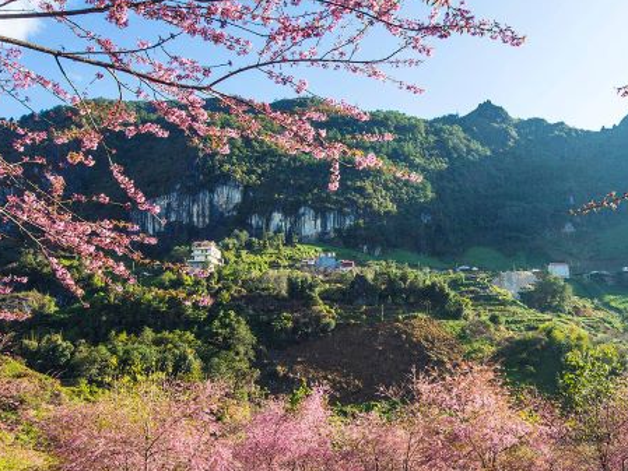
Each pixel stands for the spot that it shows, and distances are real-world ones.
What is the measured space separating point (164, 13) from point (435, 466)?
18475 mm

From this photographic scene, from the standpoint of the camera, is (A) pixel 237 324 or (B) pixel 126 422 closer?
(B) pixel 126 422

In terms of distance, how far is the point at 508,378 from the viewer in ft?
157

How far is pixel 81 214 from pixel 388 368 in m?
52.7

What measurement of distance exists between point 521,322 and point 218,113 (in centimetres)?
7016

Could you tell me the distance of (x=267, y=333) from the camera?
219 ft

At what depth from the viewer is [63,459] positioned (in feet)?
81.6

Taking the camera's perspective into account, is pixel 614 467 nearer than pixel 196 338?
Yes

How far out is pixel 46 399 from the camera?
39860 mm

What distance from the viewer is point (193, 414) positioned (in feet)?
79.8

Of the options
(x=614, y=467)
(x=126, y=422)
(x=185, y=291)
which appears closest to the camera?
(x=185, y=291)

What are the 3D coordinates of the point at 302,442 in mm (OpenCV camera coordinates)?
(-326, 7960, 20113)

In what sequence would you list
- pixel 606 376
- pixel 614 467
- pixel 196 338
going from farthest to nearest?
pixel 196 338, pixel 606 376, pixel 614 467

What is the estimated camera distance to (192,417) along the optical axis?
24.3 m

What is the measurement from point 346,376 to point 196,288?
52714 mm

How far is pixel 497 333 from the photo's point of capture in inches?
2413

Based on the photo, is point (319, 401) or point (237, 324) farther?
point (237, 324)

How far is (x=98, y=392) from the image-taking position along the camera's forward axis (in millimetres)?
38862

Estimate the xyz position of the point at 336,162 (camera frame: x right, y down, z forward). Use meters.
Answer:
(0.27, -0.72, 5.53)

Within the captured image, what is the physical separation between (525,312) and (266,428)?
61.8m

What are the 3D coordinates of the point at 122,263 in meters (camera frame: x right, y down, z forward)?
(-2.04, 0.35, 6.37)

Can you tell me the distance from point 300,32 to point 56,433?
92.7 ft

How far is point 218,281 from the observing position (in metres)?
78.9
